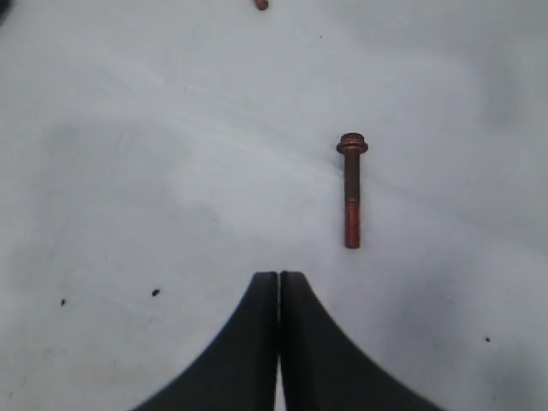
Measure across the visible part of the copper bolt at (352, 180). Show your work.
Real size ≈ 7.8 cm
Endpoints: (352, 133), (352, 248)
Apparent size = 248 - 133 = 115 px
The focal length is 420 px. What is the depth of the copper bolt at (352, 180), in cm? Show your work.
Depth = focal length × real size / apparent size = 420 × 7.8 / 115 = 28.5 cm
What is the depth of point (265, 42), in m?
0.329
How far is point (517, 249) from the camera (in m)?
0.280
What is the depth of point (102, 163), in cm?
28.2
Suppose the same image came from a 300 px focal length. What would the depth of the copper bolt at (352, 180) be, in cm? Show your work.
Depth = focal length × real size / apparent size = 300 × 7.8 / 115 = 20.3 cm
